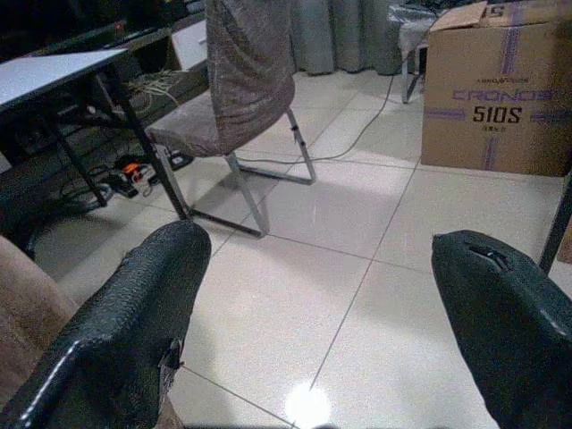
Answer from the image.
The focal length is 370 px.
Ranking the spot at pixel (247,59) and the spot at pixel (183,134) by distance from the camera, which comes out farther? The spot at pixel (183,134) lies farther out.
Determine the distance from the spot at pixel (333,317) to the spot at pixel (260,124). I get 0.641 meters.
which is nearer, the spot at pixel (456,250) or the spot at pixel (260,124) Pretty sure it's the spot at pixel (456,250).
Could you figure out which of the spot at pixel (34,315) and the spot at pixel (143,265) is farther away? The spot at pixel (34,315) is the more distant one.
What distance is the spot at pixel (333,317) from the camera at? Roughly 1.029 meters from the viewpoint.
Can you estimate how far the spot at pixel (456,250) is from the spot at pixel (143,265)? They're about 0.070 meters apart.
